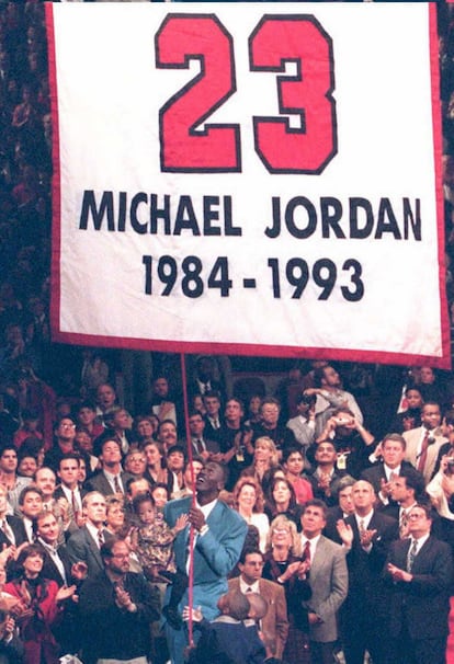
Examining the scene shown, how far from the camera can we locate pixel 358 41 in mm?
17391

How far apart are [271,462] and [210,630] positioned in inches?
82.9

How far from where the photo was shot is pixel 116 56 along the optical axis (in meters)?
17.2

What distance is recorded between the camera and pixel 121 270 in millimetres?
17234

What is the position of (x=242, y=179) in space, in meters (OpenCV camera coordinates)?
(0.12, -1.14, 17.33)

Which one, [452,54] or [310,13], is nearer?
[310,13]

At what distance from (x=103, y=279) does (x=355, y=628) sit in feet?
10.8

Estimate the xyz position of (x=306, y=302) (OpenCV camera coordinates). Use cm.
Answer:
(59, -22, 1723)

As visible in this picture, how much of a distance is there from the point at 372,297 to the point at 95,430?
121 inches

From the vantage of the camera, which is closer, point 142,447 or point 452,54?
point 142,447

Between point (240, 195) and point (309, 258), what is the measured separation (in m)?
0.69

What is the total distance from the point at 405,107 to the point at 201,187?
1650mm

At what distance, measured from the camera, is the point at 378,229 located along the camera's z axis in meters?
17.4

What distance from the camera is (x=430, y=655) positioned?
17500 millimetres

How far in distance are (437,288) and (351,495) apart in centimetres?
180

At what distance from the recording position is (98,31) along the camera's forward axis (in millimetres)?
17234

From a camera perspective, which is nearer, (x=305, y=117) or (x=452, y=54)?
(x=305, y=117)

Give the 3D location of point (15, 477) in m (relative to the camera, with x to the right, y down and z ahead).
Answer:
(-1.63, 1.12, 17.94)

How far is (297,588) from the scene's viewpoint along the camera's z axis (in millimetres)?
17625

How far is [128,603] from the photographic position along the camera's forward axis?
1723cm

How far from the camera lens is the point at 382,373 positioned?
69.1ft
